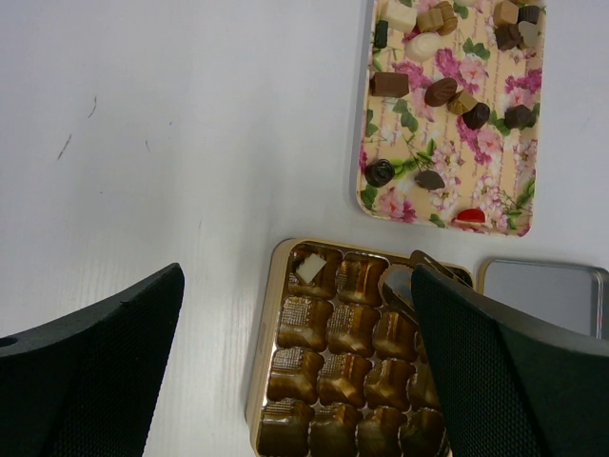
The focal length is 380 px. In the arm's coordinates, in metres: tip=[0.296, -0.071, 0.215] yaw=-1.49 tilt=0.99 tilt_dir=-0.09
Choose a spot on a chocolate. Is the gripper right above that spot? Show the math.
Chocolate: at (441, 90)
Spot straight below the gripper: (243, 269)
Error right in the picture ≈ 0.194 m
Error up in the picture ≈ 0.182 m
Picture right, in the arm's axes = (cos(yaw), sin(yaw)) = (cos(-1.49), sin(-1.49)) = (0.081, -0.997)
Picture up, in the arm's axes = (-sin(yaw), cos(yaw)) = (0.997, 0.081)
Move = error right * picture right + error up * picture up = 0.194 * (0.081, -0.997) + 0.182 * (0.997, 0.081) = (0.197, -0.179) m
New position = tip + move = (0.296, -0.071) + (0.197, -0.179) = (0.493, -0.250) m
Distance to move = sqrt(0.197^2 + (-0.179)^2) = 0.266 m
Lined up (within 0.02 m)? 0.266 >= 0.02, so no
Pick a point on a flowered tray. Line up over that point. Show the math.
Flowered tray: at (485, 166)
Spot straight below the gripper: (243, 269)
Error right in the picture ≈ 0.261 m
Error up in the picture ≈ 0.112 m
Picture right, in the arm's axes = (cos(yaw), sin(yaw)) = (cos(-1.49), sin(-1.49)) = (0.081, -0.997)
Picture up, in the arm's axes = (-sin(yaw), cos(yaw)) = (0.997, 0.081)
Move = error right * picture right + error up * picture up = 0.261 * (0.081, -0.997) + 0.112 * (0.997, 0.081) = (0.133, -0.251) m
New position = tip + move = (0.296, -0.071) + (0.133, -0.251) = (0.429, -0.322) m
Distance to move = sqrt(0.133^2 + (-0.251)^2) = 0.284 m
Lined up before moving (within 0.02 m)? 0.284 >= 0.02, so no
